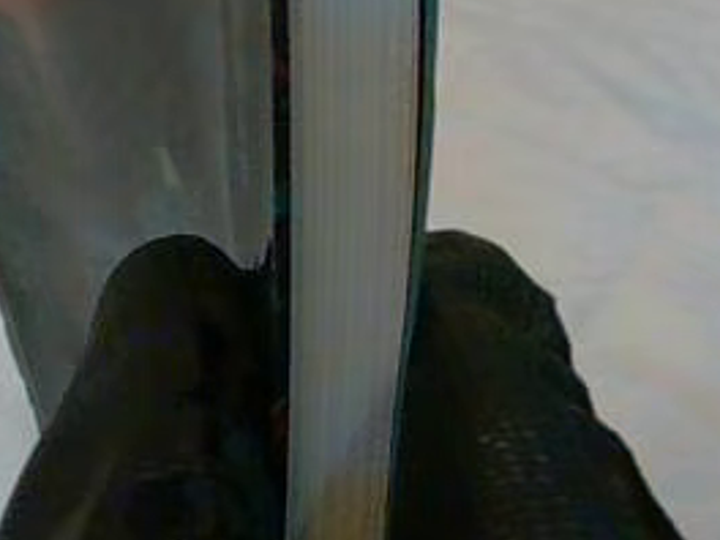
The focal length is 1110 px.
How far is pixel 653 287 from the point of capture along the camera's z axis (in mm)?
401

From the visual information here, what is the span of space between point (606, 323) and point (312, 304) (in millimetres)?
332

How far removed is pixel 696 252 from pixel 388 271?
1.207ft

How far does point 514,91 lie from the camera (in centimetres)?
48.2

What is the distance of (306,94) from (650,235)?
0.373 meters

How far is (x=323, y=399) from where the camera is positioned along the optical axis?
0.068 meters

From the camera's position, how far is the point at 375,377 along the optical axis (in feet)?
0.224

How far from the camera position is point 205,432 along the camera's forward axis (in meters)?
0.063

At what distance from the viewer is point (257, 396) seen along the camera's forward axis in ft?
0.225

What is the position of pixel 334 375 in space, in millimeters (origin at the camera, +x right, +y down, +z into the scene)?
(-2, 6, 68)

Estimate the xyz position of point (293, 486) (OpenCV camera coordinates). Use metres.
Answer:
(-0.004, 0.013, 0.070)

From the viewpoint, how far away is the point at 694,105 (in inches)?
18.89

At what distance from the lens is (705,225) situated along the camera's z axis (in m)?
0.426

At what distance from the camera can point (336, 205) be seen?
6.4 cm

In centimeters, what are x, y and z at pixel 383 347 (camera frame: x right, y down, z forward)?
(0.1, 0.5, 6.8)
